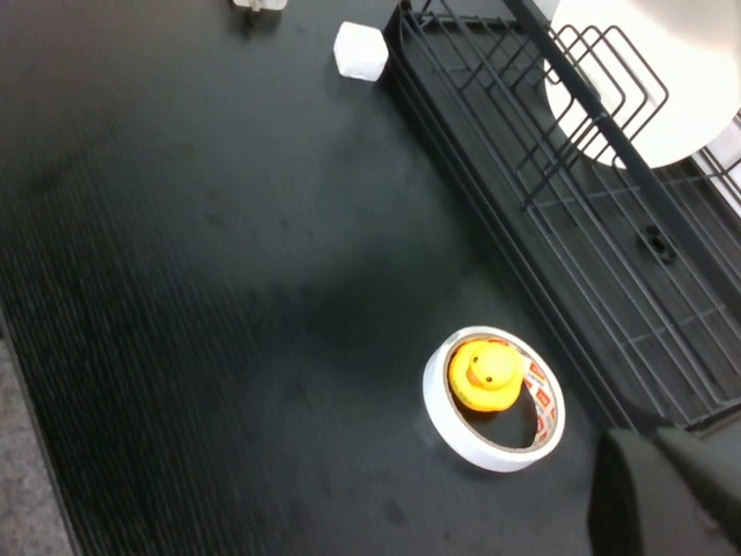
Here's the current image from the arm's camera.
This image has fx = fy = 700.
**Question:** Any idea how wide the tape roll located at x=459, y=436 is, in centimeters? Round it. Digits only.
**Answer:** 9

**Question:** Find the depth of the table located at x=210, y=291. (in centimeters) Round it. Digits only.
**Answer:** 42

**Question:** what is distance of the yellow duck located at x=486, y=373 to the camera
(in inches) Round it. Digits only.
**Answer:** 17

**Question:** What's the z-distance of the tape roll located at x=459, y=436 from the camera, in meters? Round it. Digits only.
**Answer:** 0.43

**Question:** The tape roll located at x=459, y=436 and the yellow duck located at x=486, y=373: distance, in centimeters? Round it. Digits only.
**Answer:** 4

